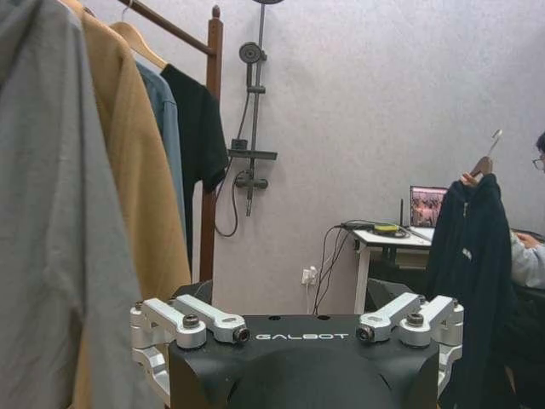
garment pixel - (473, 256)
